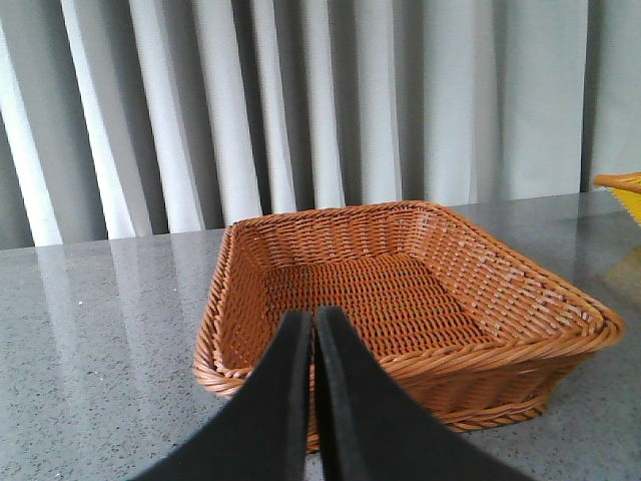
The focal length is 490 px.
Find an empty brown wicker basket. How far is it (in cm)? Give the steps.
Position in the image: (561, 300)
Edges: (213, 281), (615, 342)
Size in pixels = sqrt((615 - 213)^2 + (342 - 281)^2) = 407 px
Real size: about 26.6 cm
Depth = focal length * real size / size in pixels = 490 * 26.6 / 407 = 32.0 cm
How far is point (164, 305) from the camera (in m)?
0.51
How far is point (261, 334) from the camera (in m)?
0.39
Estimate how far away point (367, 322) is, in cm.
41.5
